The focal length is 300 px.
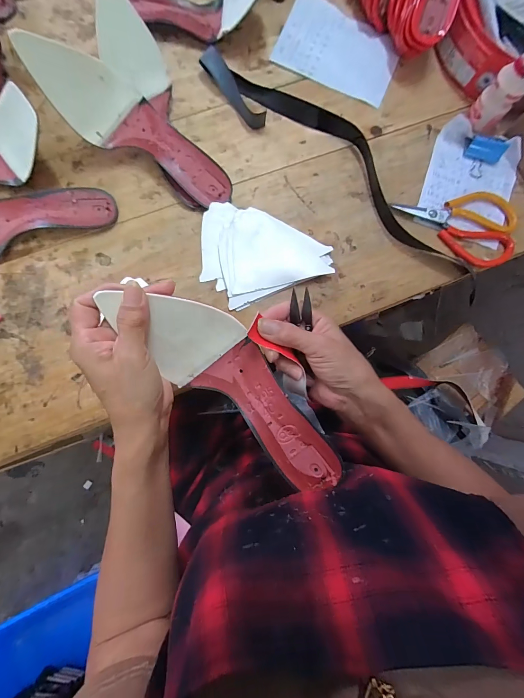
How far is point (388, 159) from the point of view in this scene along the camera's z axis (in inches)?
17.75

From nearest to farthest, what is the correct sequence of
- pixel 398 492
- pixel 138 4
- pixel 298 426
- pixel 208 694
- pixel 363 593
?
pixel 208 694
pixel 363 593
pixel 398 492
pixel 298 426
pixel 138 4

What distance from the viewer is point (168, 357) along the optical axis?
29.0cm

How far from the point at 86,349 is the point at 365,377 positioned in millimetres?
236

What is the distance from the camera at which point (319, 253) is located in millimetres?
412

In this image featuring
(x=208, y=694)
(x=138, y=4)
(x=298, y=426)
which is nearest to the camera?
(x=208, y=694)

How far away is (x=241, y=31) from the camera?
1.478 feet

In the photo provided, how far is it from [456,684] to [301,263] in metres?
0.387

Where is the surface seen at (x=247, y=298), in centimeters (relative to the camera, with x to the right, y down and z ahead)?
(-2.0, -6.8, 40.0)

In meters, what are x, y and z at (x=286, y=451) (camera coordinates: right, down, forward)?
(0.023, 0.097, 0.282)

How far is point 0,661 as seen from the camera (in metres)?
0.867

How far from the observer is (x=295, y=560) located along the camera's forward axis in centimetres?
19.7

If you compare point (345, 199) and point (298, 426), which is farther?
point (345, 199)

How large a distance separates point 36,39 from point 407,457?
581 mm

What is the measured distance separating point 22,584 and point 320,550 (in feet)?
4.153

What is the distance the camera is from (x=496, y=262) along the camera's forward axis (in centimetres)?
43.6

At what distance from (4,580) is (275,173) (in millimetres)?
1384

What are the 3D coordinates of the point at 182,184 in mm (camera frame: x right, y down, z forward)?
(-107, -220, 402)

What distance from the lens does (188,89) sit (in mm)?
439

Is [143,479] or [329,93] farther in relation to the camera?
[329,93]

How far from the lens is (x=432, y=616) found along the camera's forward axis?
0.167 m

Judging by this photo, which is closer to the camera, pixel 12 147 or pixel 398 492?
pixel 398 492

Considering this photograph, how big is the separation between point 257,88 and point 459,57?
1.018 ft
